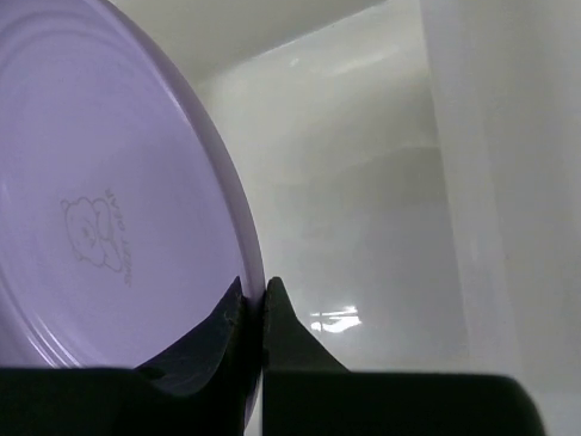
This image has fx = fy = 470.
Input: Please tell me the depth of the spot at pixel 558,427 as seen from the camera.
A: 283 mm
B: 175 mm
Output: A
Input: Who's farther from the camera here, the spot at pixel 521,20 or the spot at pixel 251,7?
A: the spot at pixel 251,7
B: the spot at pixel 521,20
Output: A
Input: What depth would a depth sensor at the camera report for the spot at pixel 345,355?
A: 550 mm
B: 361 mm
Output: B
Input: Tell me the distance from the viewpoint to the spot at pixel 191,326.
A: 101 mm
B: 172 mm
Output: B
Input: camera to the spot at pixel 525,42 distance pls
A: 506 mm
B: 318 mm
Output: B
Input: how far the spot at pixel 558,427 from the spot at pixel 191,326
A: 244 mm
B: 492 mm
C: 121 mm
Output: A
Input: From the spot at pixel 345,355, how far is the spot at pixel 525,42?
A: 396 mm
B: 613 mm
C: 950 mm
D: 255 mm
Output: D
